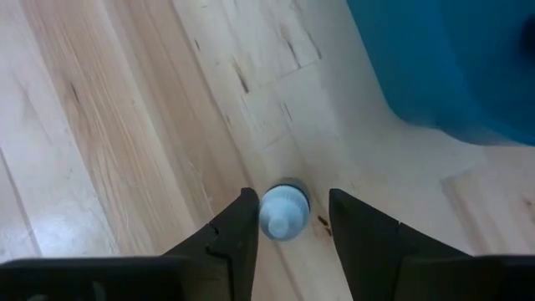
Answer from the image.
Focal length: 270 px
Right now, the small bottle is 2.4 cm from the gripper tips.
